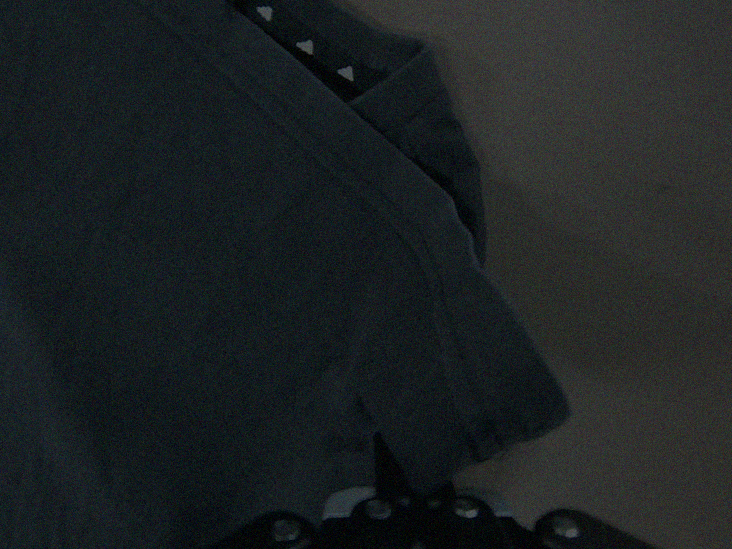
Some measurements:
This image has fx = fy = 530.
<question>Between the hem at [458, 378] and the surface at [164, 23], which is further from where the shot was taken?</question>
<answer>surface at [164, 23]</answer>
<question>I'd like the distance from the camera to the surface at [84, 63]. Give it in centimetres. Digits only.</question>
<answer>25.0</answer>
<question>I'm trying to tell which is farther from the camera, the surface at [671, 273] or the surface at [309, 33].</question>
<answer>surface at [309, 33]</answer>
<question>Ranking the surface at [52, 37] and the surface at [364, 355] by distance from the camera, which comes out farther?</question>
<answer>surface at [52, 37]</answer>
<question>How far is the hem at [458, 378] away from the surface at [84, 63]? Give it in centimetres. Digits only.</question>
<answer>22.8</answer>
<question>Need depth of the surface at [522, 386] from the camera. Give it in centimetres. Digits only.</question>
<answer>14.5</answer>
